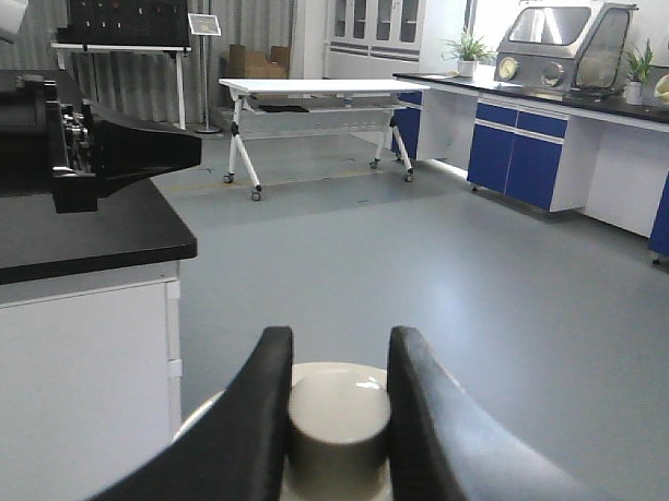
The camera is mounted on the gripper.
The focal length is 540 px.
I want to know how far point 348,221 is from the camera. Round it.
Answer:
132 inches
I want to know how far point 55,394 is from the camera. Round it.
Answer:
36 inches
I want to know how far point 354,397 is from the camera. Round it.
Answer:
4 inches
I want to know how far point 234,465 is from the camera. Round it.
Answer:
3 inches
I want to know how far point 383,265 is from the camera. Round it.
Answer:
109 inches
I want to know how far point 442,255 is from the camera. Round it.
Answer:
115 inches
